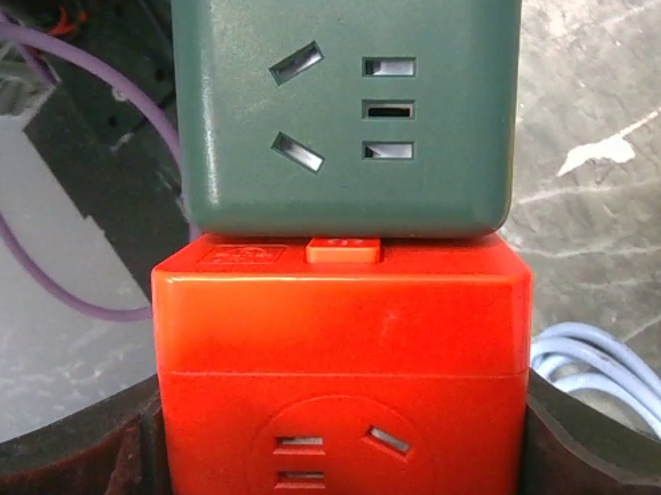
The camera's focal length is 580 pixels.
### The surface at [532, 112] — depth?
(1) 122 cm (2) 26 cm (3) 56 cm
2

### What's the distance to the surface at [94, 24] from the camera position?
(1) 58 cm (2) 103 cm (3) 32 cm (4) 184 cm
3

### What is the Euclidean distance between the surface at [532, 112] and the surface at [486, 207]?
(1) 117 cm (2) 34 cm (3) 19 cm (4) 63 cm
3

### Between the surface at [94, 24] and the surface at [508, 439], what's the distance?
(1) 16 cm (2) 32 cm (3) 22 cm
2

### What is the depth value of the surface at [431, 234]?
(1) 5 cm (2) 9 cm
2

### Is the surface at [508, 439] out past 20 cm from the camera?
(1) No (2) Yes
1

